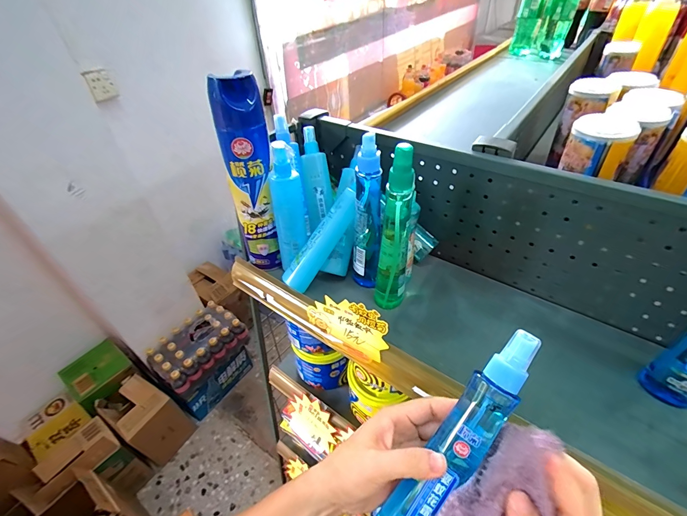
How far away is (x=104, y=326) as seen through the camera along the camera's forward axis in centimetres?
135.7

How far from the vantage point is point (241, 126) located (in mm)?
418

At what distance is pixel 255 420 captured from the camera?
1.486 meters

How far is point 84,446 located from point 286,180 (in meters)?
1.276

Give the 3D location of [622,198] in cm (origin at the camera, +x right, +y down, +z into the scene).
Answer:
(30.7, -6.5, 36.6)

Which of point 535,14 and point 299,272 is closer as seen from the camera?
point 299,272

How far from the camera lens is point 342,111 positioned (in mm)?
2231

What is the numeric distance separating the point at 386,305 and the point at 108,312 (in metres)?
1.321

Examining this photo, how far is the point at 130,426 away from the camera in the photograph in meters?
1.181

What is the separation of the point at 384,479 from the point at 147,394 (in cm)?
138.0

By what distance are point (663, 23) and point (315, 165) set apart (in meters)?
0.917

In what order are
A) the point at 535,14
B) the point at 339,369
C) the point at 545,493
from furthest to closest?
the point at 535,14 → the point at 339,369 → the point at 545,493

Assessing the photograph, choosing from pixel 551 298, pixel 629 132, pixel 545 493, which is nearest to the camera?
pixel 545 493

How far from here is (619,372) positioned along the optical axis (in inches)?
15.50

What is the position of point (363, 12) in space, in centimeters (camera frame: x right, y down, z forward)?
(12.7, -156.5, 211.9)

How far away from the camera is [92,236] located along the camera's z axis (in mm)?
1110

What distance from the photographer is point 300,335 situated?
24.86 inches

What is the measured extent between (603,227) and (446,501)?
1.137 ft

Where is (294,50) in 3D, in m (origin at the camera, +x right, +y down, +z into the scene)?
(-0.264, -1.112, 1.781)

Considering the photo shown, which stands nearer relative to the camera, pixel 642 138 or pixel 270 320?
pixel 642 138

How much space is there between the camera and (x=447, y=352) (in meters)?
0.421

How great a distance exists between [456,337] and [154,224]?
1241 mm
